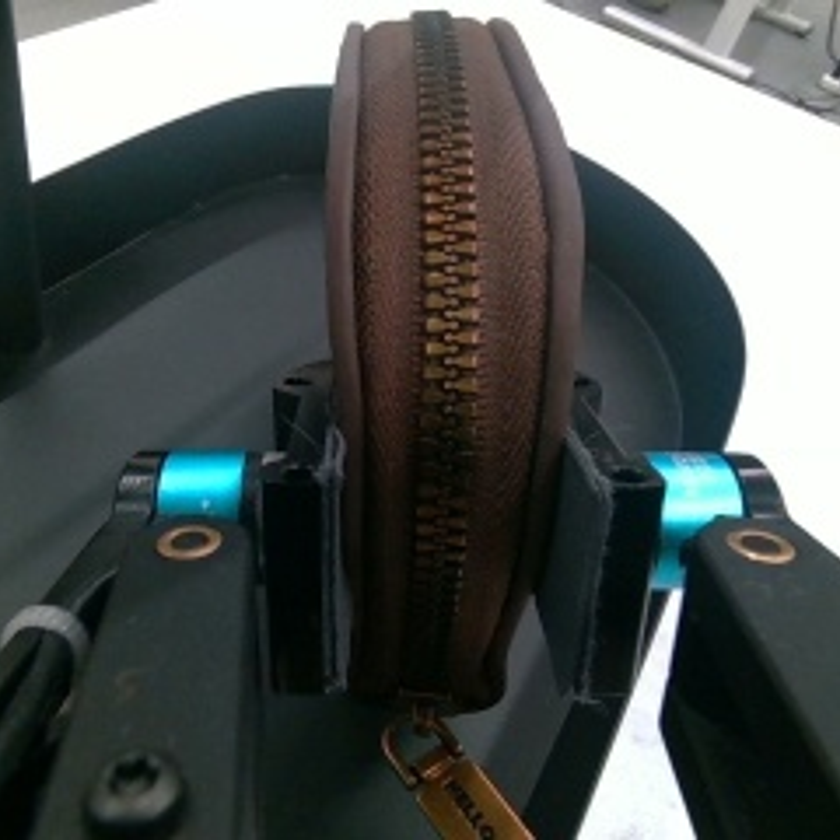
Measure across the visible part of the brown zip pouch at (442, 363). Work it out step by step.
Physical span ≈ 2.6 cm
Edge pixels: (335, 366), (572, 360)
Span in the image = √((572 - 335)² + (366 - 360)²) = 237 px
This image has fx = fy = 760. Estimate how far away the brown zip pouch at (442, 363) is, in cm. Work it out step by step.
Distance from the camera = focal length · physical span / span in the image = 760 · 2.6 / 237 = 8.3 cm
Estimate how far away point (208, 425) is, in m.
0.171
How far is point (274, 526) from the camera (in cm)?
8.1
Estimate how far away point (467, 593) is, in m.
0.088
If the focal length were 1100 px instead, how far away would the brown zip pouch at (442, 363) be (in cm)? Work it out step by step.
Distance from the camera = focal length · physical span / span in the image = 1100 · 2.6 / 237 = 12.1 cm
